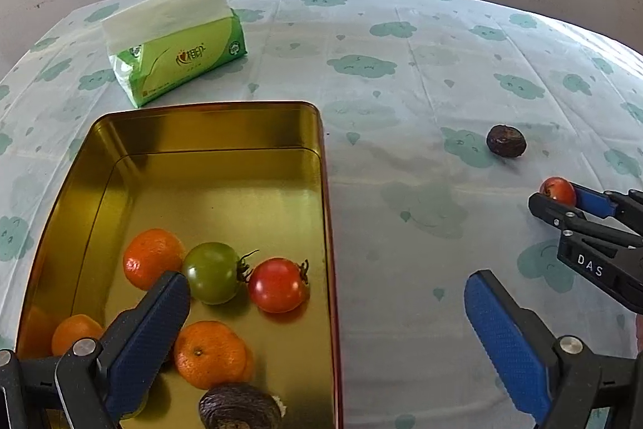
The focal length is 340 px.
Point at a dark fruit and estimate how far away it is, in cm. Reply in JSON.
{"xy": [240, 417], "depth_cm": 12.8}
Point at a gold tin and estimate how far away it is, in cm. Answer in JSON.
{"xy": [213, 127], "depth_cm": 24.5}
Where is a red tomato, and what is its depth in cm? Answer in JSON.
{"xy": [278, 284], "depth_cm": 17.6}
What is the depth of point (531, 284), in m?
0.202
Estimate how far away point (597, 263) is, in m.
0.143
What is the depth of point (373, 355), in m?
0.176
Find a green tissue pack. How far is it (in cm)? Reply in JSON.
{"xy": [177, 52], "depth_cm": 29.2}
